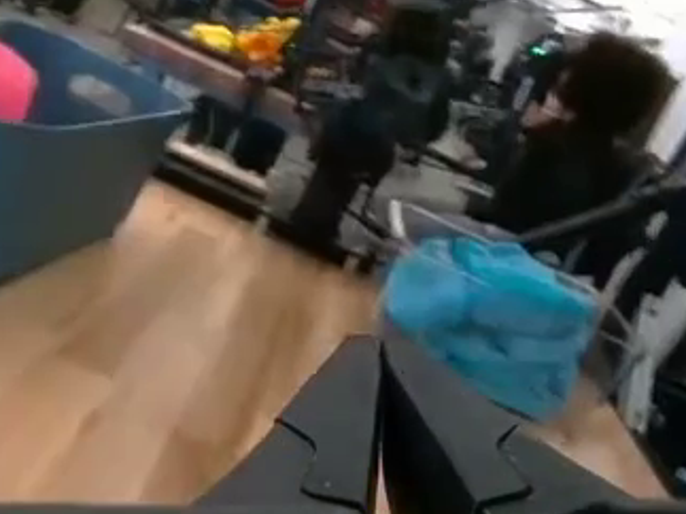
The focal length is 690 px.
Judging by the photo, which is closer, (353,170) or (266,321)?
(266,321)

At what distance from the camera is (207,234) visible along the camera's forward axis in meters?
0.674

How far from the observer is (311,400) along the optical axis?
81 millimetres

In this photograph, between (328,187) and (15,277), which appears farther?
(328,187)

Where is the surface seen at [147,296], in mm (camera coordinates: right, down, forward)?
(-147, 29, 512)

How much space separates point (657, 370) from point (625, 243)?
169 mm

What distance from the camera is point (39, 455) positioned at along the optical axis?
32.6 centimetres

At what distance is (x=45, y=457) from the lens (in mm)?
326

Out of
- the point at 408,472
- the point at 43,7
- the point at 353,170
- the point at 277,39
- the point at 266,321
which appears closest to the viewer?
the point at 408,472

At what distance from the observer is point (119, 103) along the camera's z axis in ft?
1.943

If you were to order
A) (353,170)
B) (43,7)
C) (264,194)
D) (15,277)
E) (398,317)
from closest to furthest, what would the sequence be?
1. (15,277)
2. (398,317)
3. (353,170)
4. (264,194)
5. (43,7)

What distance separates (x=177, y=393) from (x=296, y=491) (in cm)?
37.7

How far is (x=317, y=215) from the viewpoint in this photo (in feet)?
2.477

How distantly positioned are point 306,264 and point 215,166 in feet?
0.634

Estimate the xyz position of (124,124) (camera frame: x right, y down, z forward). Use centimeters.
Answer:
(-14.4, -8.7, 44.6)

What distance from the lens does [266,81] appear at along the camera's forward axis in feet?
5.809

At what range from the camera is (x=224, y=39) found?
212.6 centimetres

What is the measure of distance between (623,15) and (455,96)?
487.2cm

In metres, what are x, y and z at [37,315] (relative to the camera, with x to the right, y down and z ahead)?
(-0.193, 0.037, 0.426)

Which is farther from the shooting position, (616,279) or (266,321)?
(616,279)

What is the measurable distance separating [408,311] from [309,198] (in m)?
0.201

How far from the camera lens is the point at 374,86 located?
571mm

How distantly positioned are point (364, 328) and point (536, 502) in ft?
1.908
